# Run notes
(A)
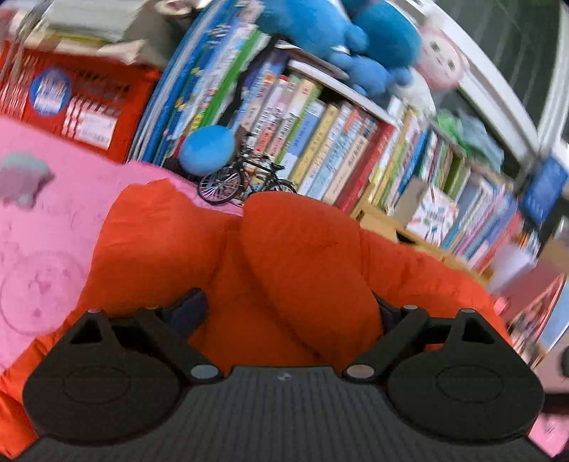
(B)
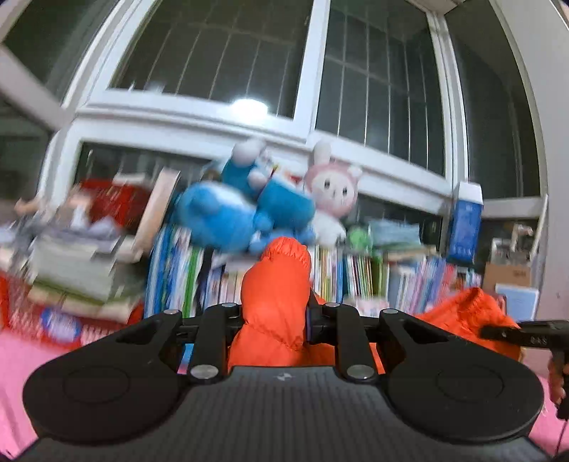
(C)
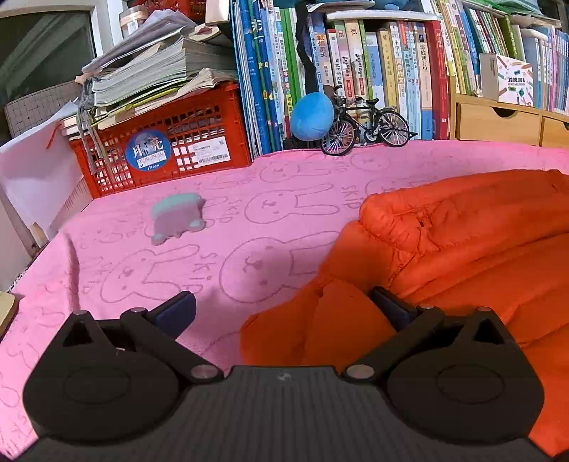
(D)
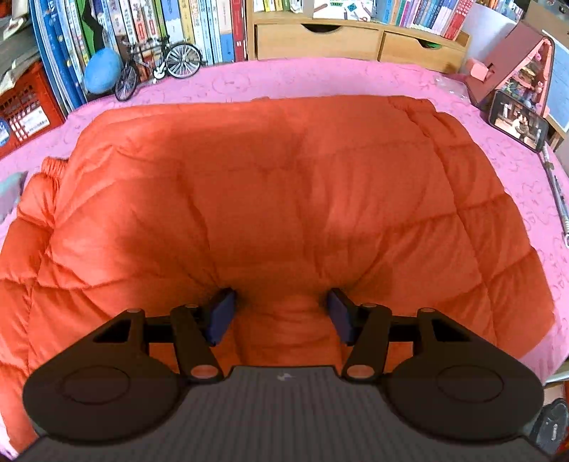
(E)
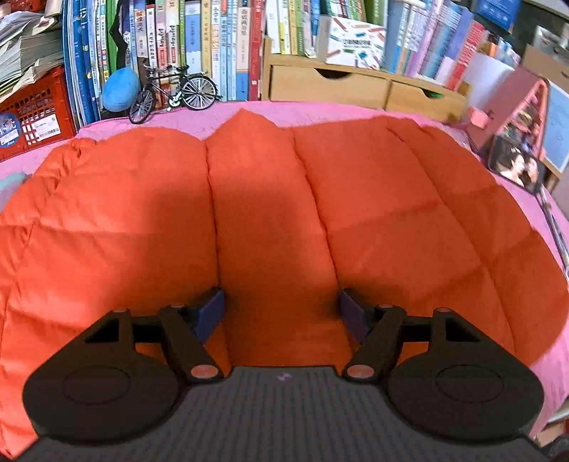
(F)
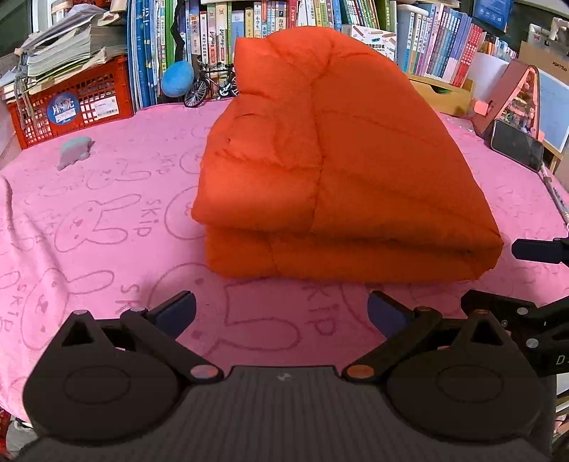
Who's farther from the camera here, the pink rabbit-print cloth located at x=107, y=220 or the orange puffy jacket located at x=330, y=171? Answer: the pink rabbit-print cloth
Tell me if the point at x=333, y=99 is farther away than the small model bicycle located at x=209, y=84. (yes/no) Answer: no
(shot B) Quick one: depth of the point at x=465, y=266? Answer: 72.7 cm
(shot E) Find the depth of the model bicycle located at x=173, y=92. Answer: 39.4 cm
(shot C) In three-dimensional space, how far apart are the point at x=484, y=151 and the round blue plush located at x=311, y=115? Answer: 30.0 cm
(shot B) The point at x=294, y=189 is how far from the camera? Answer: 55.3 cm
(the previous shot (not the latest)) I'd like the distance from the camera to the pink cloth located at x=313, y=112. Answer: 42.8 cm
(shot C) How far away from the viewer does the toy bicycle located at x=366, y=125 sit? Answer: 41.7 cm
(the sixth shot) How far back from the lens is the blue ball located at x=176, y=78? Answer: 41.9 cm
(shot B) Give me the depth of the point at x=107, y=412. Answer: 3.7 cm
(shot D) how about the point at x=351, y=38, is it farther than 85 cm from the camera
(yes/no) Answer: no
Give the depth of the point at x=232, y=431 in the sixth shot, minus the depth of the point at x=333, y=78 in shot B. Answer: -82.8 cm
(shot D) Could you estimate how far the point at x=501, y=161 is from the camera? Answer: 30.3 cm
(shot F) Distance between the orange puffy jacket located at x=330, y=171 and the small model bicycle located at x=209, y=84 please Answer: 46.8 cm
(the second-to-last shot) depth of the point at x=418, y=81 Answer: 45.1 cm
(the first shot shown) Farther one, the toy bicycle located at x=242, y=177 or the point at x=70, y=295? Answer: the toy bicycle located at x=242, y=177
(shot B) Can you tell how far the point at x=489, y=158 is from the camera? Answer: 86.8 cm
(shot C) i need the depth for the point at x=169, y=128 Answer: 39.1 cm
